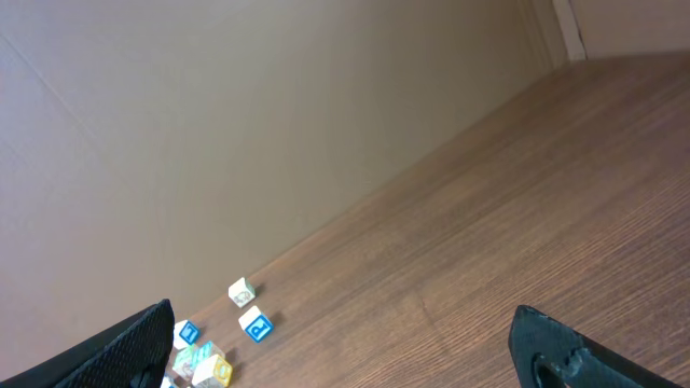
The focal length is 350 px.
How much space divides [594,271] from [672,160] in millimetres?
151

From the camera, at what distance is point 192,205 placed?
1.950 feet

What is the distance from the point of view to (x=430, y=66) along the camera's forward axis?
1.976ft

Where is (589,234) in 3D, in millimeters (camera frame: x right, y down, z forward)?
(220, 37, 308)

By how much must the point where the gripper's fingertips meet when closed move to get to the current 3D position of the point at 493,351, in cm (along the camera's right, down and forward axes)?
(11.8, 8.8, 17.5)

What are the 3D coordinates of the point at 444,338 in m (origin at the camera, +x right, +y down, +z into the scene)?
(0.090, 0.127, 0.303)

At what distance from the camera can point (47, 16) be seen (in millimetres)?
485

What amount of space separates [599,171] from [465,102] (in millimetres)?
305

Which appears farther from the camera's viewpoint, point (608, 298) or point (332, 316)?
point (332, 316)

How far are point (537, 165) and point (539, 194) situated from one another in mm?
65

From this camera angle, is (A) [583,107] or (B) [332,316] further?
(A) [583,107]

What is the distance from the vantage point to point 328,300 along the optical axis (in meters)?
0.446

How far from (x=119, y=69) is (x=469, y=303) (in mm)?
569

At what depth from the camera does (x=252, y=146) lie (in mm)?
586

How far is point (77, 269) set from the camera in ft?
1.932

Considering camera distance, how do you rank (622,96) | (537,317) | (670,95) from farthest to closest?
1. (622,96)
2. (670,95)
3. (537,317)

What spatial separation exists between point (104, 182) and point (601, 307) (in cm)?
65.5

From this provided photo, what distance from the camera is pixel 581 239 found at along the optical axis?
30.8cm

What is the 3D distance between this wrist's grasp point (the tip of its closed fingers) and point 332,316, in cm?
34.0

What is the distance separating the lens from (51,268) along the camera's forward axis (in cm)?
58.0

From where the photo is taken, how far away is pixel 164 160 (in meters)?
0.565

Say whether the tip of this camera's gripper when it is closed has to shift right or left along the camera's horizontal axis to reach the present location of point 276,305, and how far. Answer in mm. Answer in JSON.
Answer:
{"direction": "left", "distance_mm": 94}

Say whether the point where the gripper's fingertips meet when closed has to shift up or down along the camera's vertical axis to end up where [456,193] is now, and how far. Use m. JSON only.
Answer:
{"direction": "up", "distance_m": 0.034}

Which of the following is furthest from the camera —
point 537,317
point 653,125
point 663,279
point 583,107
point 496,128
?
point 496,128

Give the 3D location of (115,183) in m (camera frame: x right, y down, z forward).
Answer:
(-0.365, -0.015, 0.562)

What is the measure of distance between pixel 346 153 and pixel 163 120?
301 mm
